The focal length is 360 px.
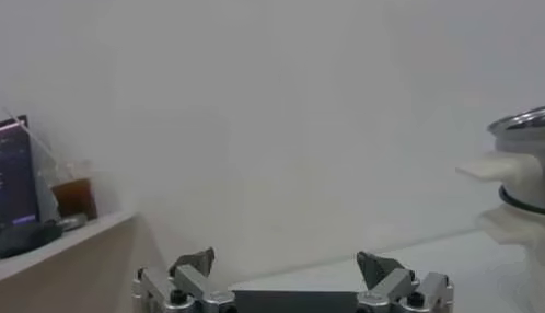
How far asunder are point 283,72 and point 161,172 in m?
0.32

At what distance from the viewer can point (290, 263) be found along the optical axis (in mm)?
703

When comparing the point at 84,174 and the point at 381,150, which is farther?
the point at 84,174

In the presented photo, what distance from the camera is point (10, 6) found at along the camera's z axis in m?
0.76

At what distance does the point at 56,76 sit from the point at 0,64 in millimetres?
135

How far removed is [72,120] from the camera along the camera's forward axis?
0.76 metres

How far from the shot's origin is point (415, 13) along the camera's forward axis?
64.1cm

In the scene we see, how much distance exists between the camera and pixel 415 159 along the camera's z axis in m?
0.66

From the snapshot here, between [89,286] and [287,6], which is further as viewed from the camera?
[89,286]

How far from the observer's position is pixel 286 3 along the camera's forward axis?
2.207 ft

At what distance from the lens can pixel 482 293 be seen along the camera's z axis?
45.1 cm

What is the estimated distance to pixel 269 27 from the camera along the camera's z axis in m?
0.68

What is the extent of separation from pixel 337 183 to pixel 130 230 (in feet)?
1.47

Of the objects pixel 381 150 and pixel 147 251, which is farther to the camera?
pixel 147 251

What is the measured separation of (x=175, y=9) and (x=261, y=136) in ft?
0.97

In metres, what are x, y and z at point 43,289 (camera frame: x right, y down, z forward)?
(-0.532, 0.308, 0.817)

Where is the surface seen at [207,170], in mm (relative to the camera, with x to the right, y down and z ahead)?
(-130, 28, 720)

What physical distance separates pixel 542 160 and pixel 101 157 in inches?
29.40

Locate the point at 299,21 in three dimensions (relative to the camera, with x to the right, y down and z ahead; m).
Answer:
(0.049, -0.248, 0.671)

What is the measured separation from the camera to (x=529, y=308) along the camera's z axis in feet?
1.31

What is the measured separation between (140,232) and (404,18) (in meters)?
0.67
